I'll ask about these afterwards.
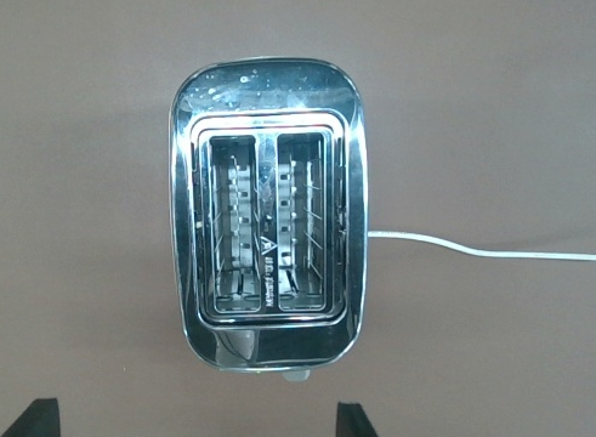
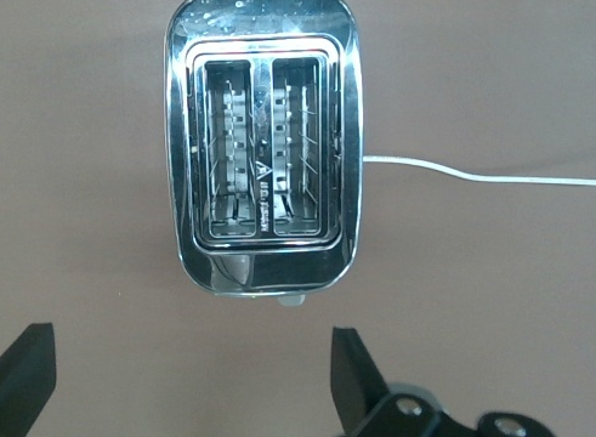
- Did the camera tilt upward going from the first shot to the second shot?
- no
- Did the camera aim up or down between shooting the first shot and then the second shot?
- down
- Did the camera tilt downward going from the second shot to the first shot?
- no
